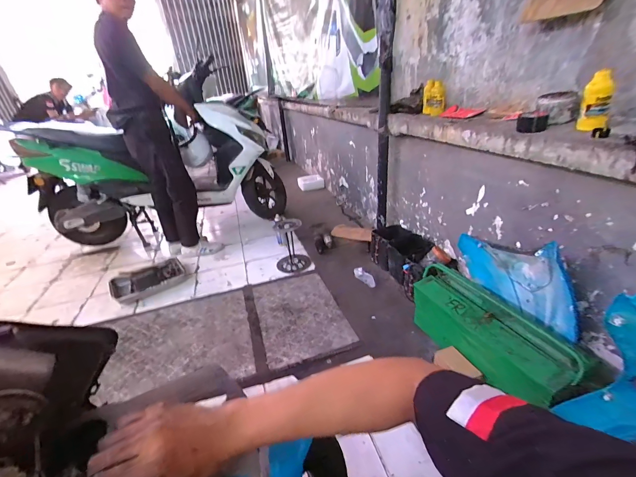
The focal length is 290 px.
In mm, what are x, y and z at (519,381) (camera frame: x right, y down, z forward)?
(606, 432, 885)

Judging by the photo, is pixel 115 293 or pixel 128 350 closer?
pixel 128 350

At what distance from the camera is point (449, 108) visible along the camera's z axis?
1.421m

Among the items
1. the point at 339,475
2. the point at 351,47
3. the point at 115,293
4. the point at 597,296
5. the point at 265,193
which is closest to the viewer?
the point at 339,475

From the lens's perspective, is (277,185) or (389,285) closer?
(389,285)

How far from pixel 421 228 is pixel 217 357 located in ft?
3.858

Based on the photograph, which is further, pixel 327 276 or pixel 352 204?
pixel 352 204

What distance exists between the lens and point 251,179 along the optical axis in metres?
2.210

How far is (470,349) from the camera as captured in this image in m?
1.017

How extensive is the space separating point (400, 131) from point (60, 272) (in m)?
2.290

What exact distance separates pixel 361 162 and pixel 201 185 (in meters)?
1.170

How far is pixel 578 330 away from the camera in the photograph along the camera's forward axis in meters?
0.904

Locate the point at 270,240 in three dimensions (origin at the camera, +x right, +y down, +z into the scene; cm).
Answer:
(-34.3, 1.5, 210.6)

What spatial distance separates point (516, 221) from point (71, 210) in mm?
2558

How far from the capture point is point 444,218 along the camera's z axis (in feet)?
4.598

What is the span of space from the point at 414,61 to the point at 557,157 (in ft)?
3.683

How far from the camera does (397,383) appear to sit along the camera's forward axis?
1.176ft

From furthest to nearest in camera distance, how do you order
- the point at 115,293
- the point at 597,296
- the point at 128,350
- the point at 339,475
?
the point at 115,293, the point at 128,350, the point at 597,296, the point at 339,475

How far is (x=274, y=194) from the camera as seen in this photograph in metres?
2.378

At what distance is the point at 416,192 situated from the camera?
156.2cm

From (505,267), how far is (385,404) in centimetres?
96.2

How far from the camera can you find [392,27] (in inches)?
53.16

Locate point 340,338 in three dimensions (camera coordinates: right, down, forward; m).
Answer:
(0.097, 0.429, 1.253)
